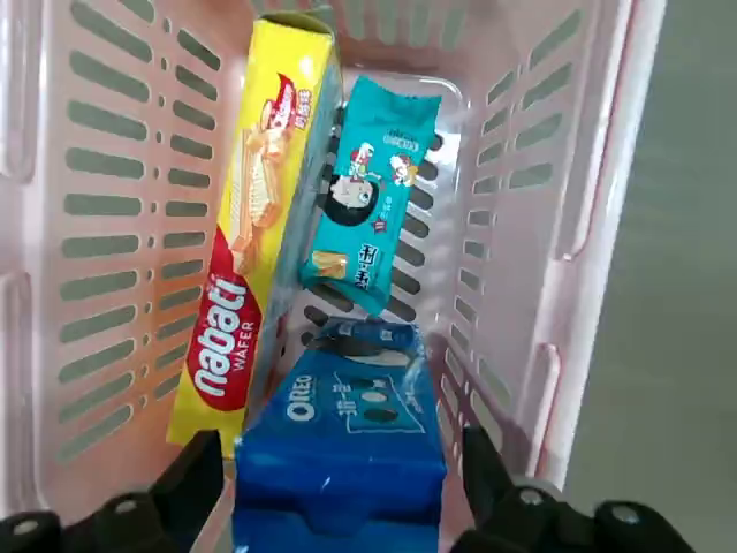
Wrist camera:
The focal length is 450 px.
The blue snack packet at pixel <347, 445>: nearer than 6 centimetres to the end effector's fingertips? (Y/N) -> Y
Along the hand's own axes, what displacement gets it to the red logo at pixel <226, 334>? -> left 5.5 centimetres, up 2.5 centimetres, forward 4.5 centimetres
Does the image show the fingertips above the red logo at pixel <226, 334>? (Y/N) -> N
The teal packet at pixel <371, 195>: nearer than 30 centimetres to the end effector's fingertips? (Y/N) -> Y
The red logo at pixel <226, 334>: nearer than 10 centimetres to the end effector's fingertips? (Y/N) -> Y
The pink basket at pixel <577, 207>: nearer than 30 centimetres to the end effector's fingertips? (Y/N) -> Y
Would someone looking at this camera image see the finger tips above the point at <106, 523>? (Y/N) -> Y
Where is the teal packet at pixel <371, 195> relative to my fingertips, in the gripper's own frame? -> right 0.9 centimetres, up 8.9 centimetres, forward 10.1 centimetres
